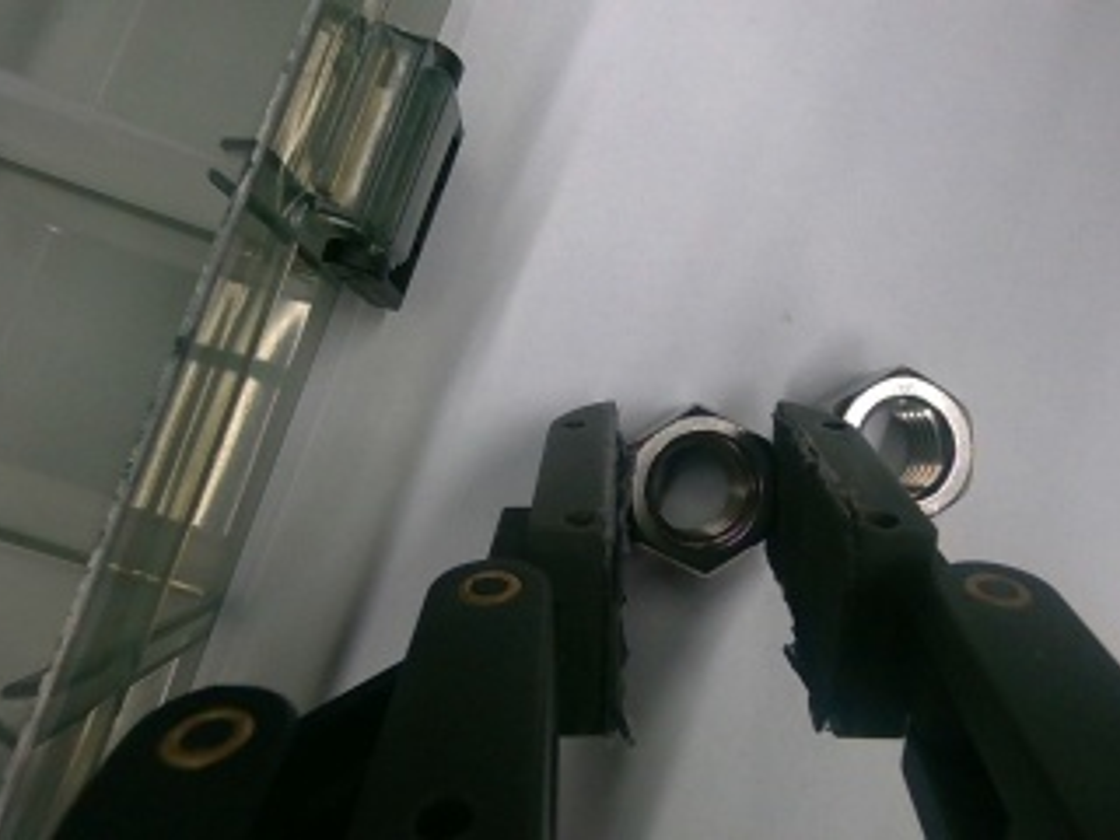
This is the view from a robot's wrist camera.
open gripper how much for the nut at (698, 481) (millimetres)?
approx. 17 mm
